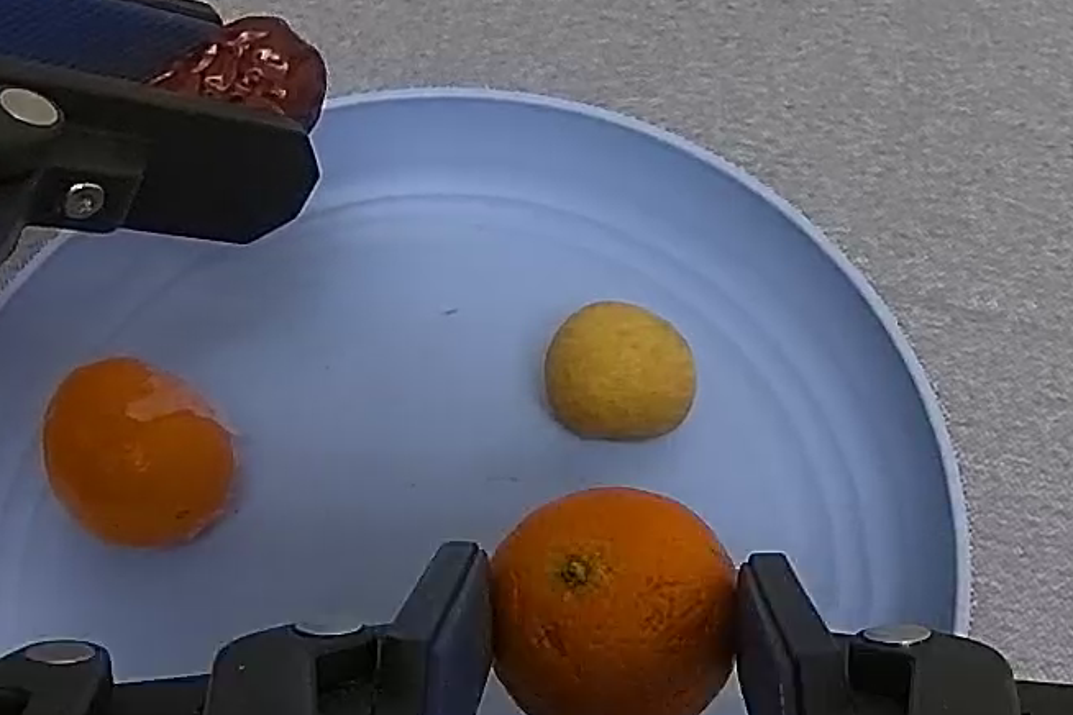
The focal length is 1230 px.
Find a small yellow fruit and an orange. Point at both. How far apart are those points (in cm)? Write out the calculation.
Small yellow fruit: at (620, 369), depth ≈ 22.9 cm
Orange: at (616, 612), depth ≈ 14.5 cm
Gap across the image ≈ 2.4 cm
Depth gap = 22.9 − 14.5 = 8.4 cm
Straight-line distance = √(gap across the image² + depth gap²) = √(2.4² + 8.4²) = 8.7 cm
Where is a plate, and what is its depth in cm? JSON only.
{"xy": [366, 276], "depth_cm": 26.0}
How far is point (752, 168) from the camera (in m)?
0.283
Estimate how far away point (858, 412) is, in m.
0.231
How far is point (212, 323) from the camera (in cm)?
25.4
